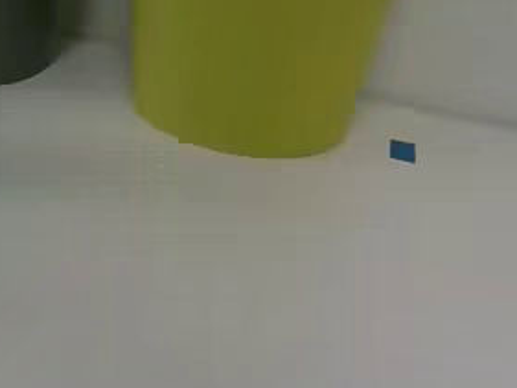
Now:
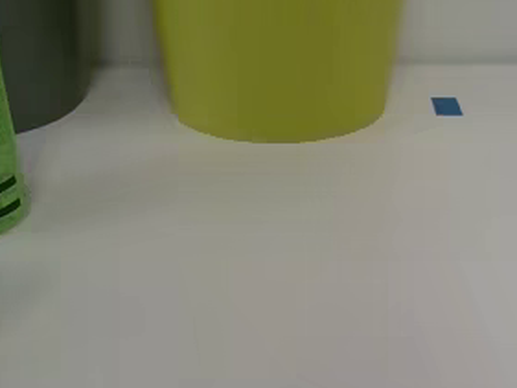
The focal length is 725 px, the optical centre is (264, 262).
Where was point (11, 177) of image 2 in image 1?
out of view
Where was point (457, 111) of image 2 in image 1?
[412, 157]
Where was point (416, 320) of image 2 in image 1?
[299, 361]
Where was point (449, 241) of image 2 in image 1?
[359, 288]
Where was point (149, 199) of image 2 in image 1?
[77, 183]
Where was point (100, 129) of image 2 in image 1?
[52, 101]
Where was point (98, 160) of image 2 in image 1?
[39, 132]
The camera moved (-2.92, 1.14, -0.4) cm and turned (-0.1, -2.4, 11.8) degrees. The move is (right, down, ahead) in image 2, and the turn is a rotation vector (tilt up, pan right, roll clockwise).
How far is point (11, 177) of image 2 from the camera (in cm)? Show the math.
Match in image 1: out of view, so can't triangulate
Estimated depth ≈ 37.3 cm
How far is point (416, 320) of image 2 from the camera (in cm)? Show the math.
Match in image 1: (299, 361)
Lens distortion: small
Without the rotation = (299, 361) rotated by (0.1, 2.4, -11.8) degrees = (349, 348)
Shift in x = 349 - 416 = -67 px
Pixels from centre = 349 - 264 = 85 px
Depth = (focal length * move right - pixels from centre * move ahead) / shift = (725 * (-2.92) - 85 * (-0.4)) / (-67) = (-2117 - (-34)) / (-67) = -2083 / (-67) = 31.1 cm
